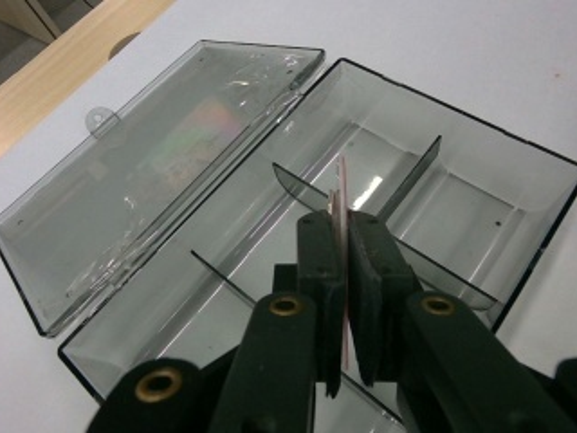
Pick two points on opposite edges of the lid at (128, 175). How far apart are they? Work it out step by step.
Actual span ≈ 18.8 cm
Edges: (19, 290), (253, 45)
Span in the image = √((253 - 19)² + (290 - 45)²) = 339 px
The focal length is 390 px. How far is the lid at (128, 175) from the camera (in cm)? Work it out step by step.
Distance = focal length × actual span / span in the image = 390 × 18.8 / 339 = 21.6 cm
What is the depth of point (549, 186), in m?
0.175
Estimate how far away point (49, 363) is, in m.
0.192
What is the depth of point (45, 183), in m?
0.238
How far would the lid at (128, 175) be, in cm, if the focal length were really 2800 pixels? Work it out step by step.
Distance = focal length × actual span / span in the image = 2800 × 18.8 / 339 = 155.3 cm
